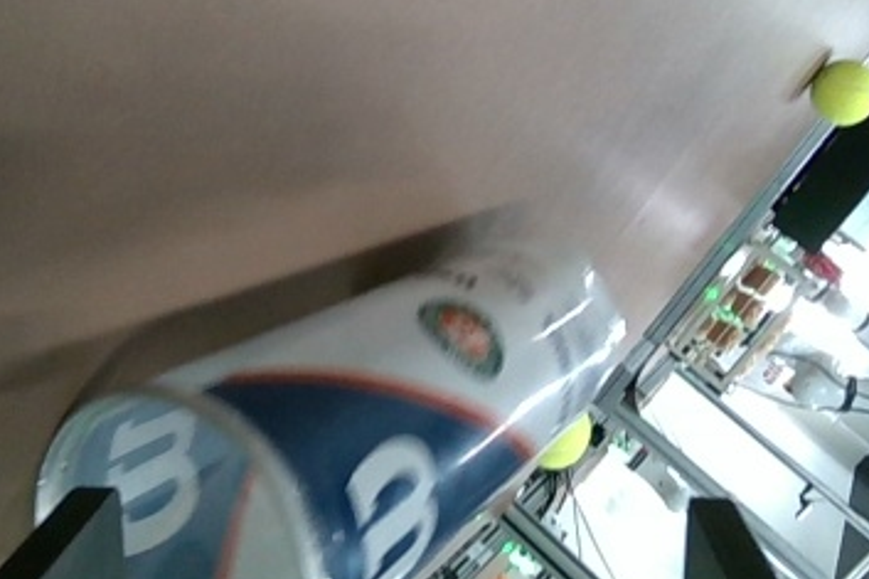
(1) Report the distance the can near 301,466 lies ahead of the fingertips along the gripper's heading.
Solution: 27 millimeters
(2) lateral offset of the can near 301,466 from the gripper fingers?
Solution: left: 23 millimeters
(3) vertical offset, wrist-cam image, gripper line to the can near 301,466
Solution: up: 4 millimeters
